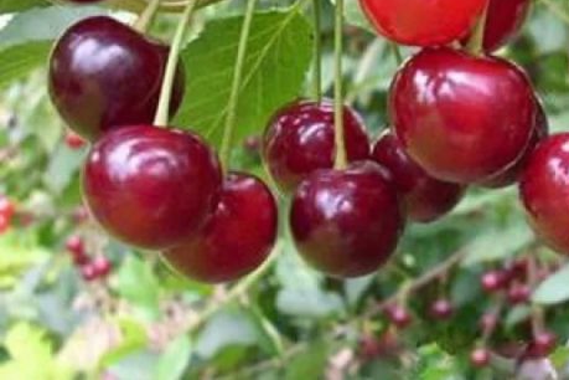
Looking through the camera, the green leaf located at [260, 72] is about 401 millimetres away.
